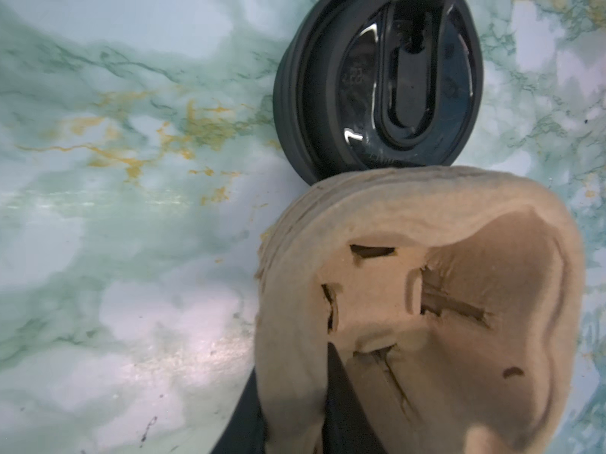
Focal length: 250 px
(1) Depth estimate for the point at (154, 439), please. (Unit: cm) Answer in a sentence.
Solution: The depth of the point at (154, 439) is 12.3 cm.
(2) Depth estimate for the black lid seen at (436, 86), please. (Unit: cm) Answer in a sentence.
Solution: The depth of the black lid seen at (436, 86) is 11.1 cm.
(3) Depth estimate for the point at (520, 377), please. (Unit: cm) Answer in a sentence.
Solution: The depth of the point at (520, 377) is 10.2 cm.
(4) Depth estimate for the point at (38, 238), please. (Unit: cm) Answer in a sentence.
Solution: The depth of the point at (38, 238) is 9.4 cm.
(5) Depth estimate for the point at (452, 38), please. (Unit: cm) Answer in a sentence.
Solution: The depth of the point at (452, 38) is 11.3 cm.
(6) Depth estimate for the point at (42, 67), please. (Unit: cm) Answer in a sentence.
Solution: The depth of the point at (42, 67) is 8.6 cm.
